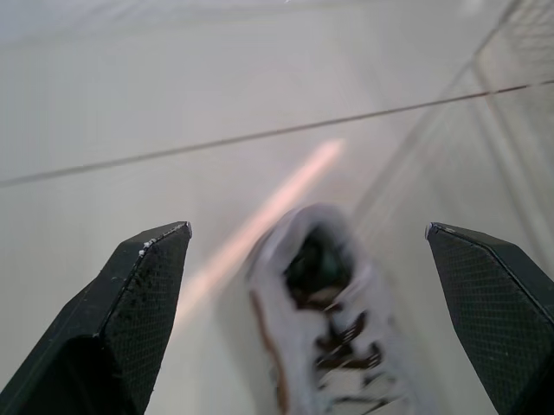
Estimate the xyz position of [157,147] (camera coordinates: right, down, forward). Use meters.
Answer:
(-0.081, -0.040, 0.229)

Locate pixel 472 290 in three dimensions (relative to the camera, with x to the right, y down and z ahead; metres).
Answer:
(0.046, 0.020, 0.081)

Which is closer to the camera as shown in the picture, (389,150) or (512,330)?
(512,330)

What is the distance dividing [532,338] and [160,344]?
7.6 centimetres

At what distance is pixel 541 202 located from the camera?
237 mm

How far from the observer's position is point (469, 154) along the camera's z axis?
9.87 inches

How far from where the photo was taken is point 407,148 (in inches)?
9.81

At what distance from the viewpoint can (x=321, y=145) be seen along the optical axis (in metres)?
0.242

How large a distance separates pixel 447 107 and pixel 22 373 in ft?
0.958

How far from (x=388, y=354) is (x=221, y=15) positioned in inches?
10.72

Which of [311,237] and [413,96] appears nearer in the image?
[311,237]

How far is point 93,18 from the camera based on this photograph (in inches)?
10.43

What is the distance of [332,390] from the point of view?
146 millimetres

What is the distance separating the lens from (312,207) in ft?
0.533

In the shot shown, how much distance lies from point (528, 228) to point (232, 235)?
0.651 ft

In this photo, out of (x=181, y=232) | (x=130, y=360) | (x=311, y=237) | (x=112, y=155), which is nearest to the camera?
(x=130, y=360)

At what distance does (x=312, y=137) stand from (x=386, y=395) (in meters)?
0.165

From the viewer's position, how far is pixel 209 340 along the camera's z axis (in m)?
0.190

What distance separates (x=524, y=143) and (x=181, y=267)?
27.5 cm

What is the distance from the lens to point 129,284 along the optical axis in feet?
0.212

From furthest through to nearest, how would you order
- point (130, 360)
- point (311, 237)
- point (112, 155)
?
point (112, 155) → point (311, 237) → point (130, 360)

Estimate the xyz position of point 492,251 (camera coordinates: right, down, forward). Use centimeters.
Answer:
(4.7, 1.0, 7.4)

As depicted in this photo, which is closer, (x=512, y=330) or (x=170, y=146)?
(x=512, y=330)
